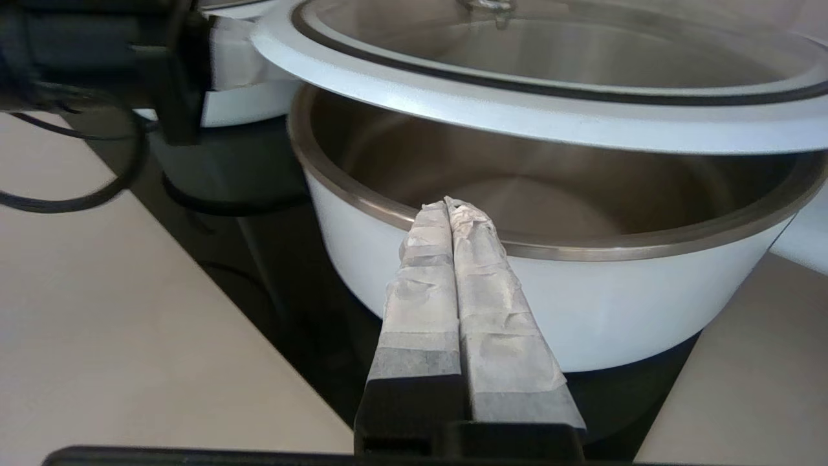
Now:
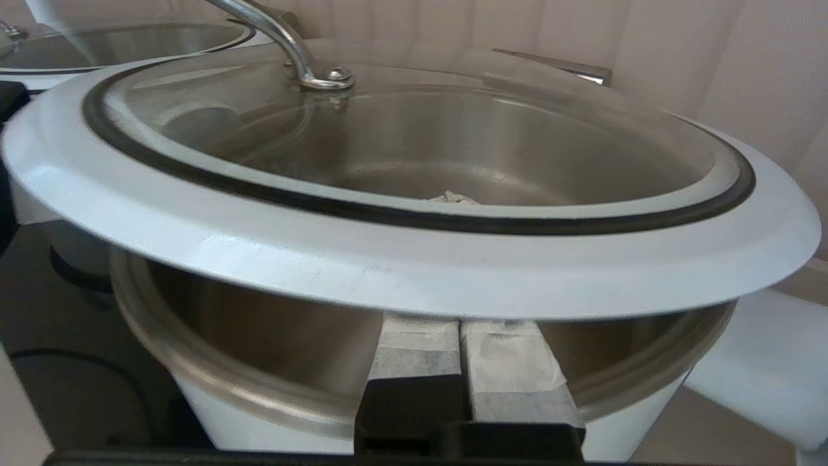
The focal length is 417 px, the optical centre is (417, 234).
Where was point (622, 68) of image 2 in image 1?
out of view
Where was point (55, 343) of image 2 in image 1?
[216, 239]
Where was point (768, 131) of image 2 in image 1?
out of view
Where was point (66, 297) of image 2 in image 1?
[213, 206]
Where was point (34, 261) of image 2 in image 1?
[179, 180]
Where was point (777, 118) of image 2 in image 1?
out of view
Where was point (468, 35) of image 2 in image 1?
out of view
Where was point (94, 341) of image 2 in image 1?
[246, 238]
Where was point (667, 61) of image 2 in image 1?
out of view
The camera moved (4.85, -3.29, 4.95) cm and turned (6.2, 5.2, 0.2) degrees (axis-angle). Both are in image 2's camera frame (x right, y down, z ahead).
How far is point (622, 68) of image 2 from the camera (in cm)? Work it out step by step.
In image 1: out of view, so can't triangulate
Depth by eye ≈ 37.0 cm
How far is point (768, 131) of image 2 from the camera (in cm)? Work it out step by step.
In image 1: out of view, so can't triangulate
Depth by eye ≈ 31.9 cm
